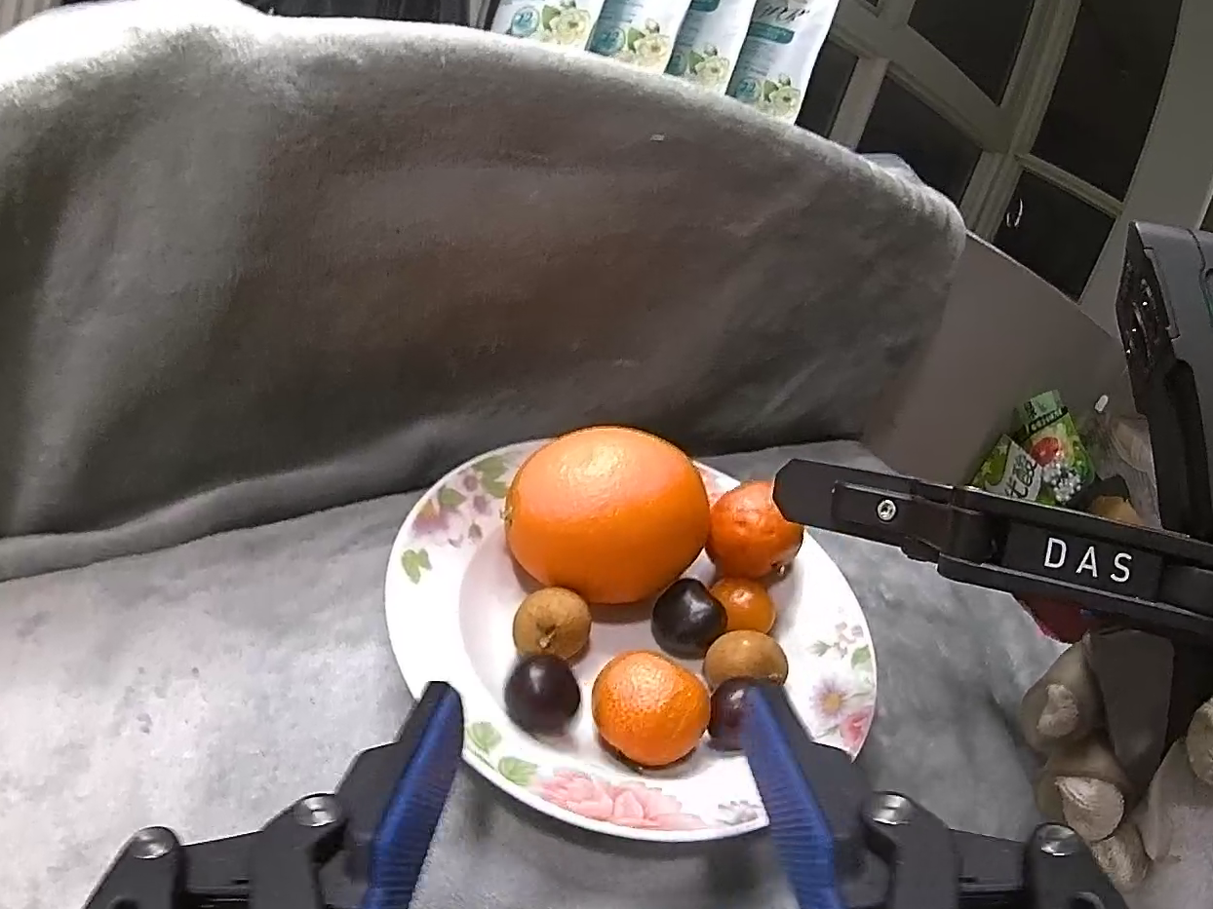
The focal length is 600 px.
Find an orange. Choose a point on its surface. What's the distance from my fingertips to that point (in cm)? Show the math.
Where the fingertips would meet: pixel (602, 695), depth ≈ 13.1 cm
Orange: pixel (606, 509), depth ≈ 19.6 cm
Forward = object depth − fingertip depth = 19.6 − 13.1 = 6.5 cm
Right of the fingertips ≈ 0.1 cm
Down from the fingertips ≈ -4.5 cm
Distance = √(forward² + right² + down²) = √(6.5² + 0.1² + (-4.5)²) = 7.9 cm
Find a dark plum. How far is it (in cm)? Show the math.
Position in the image: (542, 693)
Edges: (542, 654), (542, 734)
Size in the image = 734 − 654 = 80 px
Actual size ≈ 2.5 cm
Depth = focal length × actual size / size in the image = 600 × 2.5 / 80 = 18.8 cm
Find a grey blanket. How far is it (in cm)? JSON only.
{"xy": [184, 271], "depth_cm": 14.2}
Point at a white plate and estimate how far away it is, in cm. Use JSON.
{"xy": [455, 591], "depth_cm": 20.0}
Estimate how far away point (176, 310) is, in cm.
14.8
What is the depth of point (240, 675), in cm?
16.9
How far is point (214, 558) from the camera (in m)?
0.198
